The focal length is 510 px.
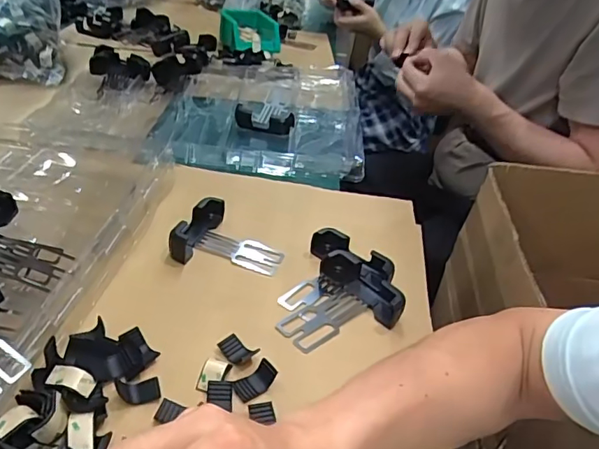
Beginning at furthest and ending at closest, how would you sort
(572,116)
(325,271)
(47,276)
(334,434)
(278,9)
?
1. (278,9)
2. (572,116)
3. (325,271)
4. (47,276)
5. (334,434)

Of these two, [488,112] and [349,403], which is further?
[488,112]

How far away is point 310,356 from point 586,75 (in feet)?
1.981

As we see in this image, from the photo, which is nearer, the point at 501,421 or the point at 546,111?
the point at 501,421

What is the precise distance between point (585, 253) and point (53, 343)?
0.826 meters

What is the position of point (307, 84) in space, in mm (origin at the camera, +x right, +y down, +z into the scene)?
(12, -273, 1039)

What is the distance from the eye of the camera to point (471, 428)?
382 millimetres

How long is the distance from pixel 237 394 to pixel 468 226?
0.530 meters

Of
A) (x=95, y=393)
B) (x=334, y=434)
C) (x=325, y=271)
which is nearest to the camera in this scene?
(x=334, y=434)

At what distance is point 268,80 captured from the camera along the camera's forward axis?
1.026 metres

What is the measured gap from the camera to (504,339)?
1.267 ft

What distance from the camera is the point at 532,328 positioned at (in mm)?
388

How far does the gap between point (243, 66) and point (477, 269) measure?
592 mm

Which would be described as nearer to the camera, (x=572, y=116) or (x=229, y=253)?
(x=229, y=253)

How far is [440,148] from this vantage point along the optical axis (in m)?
1.079

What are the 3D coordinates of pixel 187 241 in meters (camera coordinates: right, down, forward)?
(-0.126, 0.020, 0.561)

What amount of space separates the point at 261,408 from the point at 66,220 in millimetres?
350

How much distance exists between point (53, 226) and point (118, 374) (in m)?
0.270

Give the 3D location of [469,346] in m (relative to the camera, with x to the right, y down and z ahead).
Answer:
(0.125, 0.092, 0.384)

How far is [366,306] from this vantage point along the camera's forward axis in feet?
1.717

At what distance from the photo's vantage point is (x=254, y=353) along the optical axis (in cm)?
43.8

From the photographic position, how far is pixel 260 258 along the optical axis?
1.861 feet

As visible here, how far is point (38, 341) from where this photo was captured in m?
0.398
